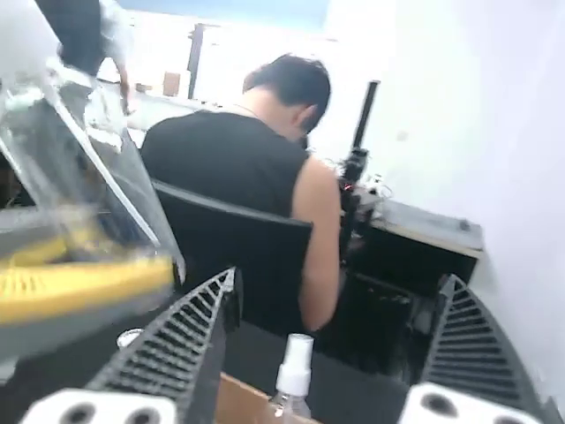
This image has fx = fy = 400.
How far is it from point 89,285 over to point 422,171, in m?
Approximately 2.291 meters

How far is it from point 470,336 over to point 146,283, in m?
Approximately 0.109 meters

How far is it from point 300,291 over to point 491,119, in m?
Approximately 1.811 meters

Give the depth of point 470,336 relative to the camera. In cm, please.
Approximately 9.2 centimeters

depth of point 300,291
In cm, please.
Approximately 74.5 centimeters

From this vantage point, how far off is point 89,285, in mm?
Approximately 131 millimeters

